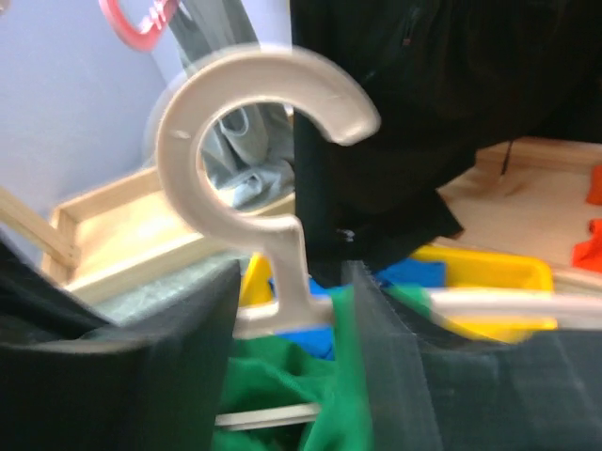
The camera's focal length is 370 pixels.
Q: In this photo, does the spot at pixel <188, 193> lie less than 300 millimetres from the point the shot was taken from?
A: yes
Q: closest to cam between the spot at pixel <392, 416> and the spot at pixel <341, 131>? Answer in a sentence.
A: The spot at pixel <392, 416> sits closer.
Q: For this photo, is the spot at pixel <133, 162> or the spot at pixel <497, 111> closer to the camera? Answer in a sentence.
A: The spot at pixel <497, 111> is nearer the lens.
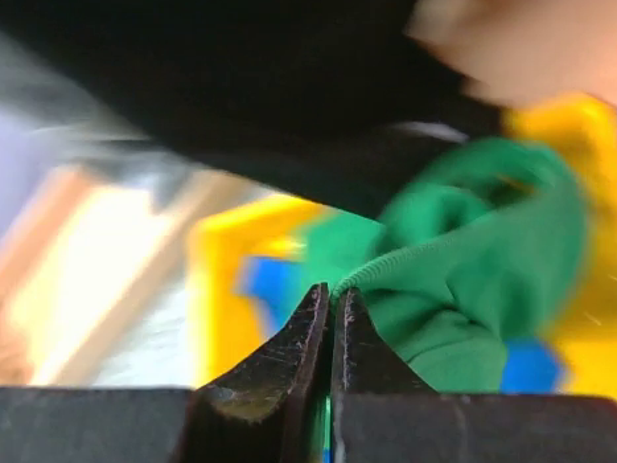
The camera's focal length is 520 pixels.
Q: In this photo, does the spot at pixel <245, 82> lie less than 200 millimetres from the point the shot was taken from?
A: no
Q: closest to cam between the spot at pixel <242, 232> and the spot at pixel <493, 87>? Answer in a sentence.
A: The spot at pixel <493, 87> sits closer.
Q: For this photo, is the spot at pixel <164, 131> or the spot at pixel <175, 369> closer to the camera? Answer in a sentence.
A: The spot at pixel <164, 131> is nearer the lens.
